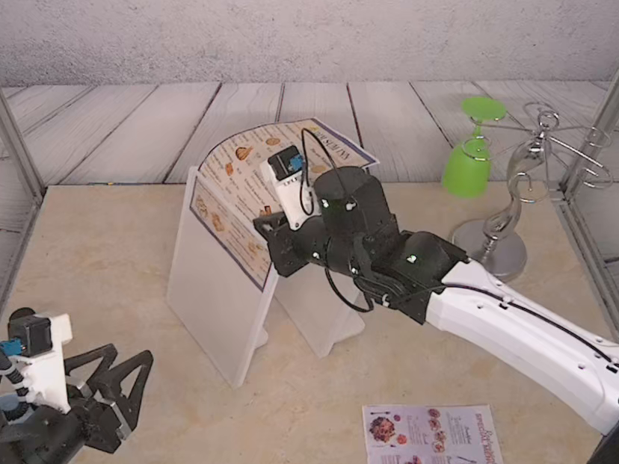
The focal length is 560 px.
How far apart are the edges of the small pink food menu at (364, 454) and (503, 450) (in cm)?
21.4
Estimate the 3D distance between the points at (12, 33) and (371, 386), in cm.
87.5
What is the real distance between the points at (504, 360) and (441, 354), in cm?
47.7
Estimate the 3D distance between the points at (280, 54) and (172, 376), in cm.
60.4
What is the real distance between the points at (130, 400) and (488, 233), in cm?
75.5
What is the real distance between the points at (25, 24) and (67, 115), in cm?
19.8
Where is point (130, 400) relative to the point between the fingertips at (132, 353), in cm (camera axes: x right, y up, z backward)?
0.9, -3.8, 4.7
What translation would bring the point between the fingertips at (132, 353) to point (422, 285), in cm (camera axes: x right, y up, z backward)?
29.6, 8.2, 8.5
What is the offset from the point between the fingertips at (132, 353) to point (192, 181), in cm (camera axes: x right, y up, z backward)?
2.8, 20.9, -25.8
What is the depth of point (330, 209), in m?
0.574
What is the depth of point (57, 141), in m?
1.181
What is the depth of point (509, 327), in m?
0.501
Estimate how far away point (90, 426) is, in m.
0.527
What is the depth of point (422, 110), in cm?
113.5
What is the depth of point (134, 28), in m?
0.997
